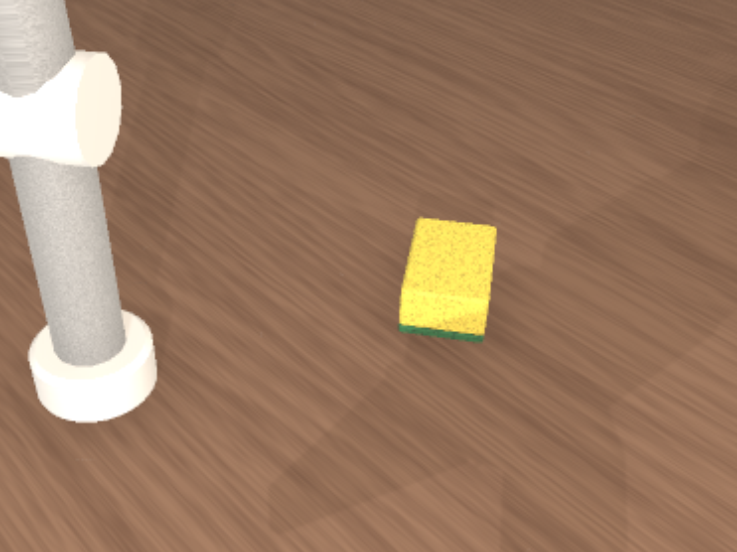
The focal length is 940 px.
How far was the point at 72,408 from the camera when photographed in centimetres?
54.9

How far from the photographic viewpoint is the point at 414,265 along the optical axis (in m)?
0.64

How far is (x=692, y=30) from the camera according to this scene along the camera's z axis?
1035 mm

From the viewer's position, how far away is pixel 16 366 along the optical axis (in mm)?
596

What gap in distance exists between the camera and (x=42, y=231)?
0.49 meters

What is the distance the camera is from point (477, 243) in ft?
2.16

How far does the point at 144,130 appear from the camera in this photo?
0.84 meters

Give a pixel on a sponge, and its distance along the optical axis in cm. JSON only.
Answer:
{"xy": [447, 280], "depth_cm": 62.3}

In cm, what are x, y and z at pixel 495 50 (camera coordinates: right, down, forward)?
(13.0, -23.3, 98.6)

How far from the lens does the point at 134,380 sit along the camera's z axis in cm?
55.5
